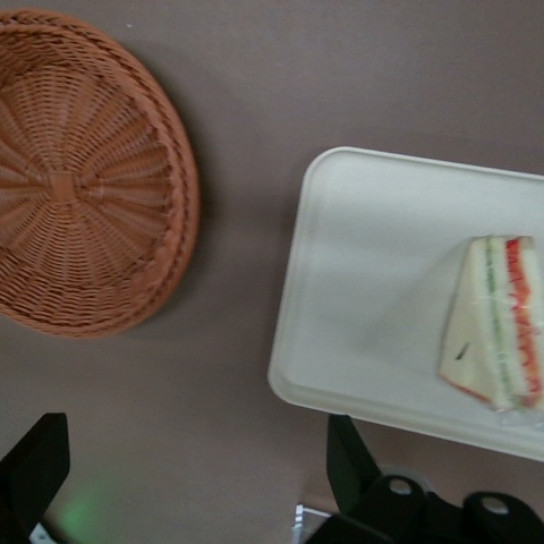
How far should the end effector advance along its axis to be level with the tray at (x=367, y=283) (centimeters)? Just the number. 25.5
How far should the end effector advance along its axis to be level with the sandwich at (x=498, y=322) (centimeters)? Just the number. 18.1
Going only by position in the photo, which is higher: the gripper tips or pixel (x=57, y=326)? pixel (x=57, y=326)
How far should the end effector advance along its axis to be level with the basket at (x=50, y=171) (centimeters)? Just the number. 29.2
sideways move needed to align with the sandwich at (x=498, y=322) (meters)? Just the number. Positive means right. 0.222
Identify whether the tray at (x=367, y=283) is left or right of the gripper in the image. right
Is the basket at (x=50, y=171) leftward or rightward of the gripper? left
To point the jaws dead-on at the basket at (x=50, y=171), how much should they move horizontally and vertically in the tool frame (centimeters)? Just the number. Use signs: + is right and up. [-16.8, 11.1]
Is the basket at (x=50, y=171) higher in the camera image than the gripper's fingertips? yes
